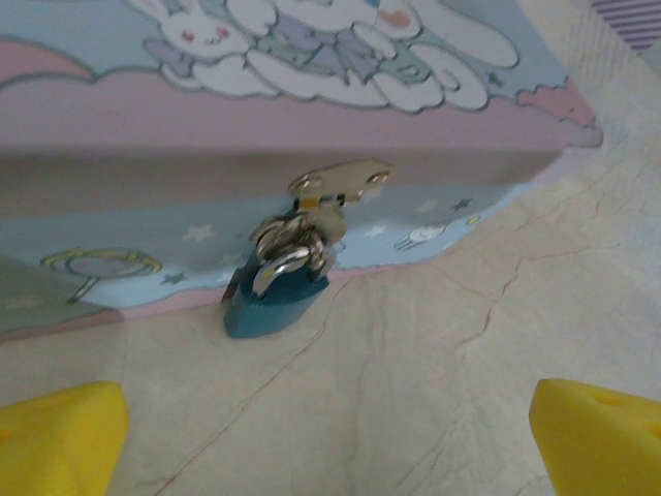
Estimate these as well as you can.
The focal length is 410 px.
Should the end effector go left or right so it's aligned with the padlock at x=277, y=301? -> Left.
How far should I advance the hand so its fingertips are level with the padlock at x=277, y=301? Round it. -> 2 centimetres.
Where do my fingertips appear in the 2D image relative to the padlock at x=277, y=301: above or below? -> Below.
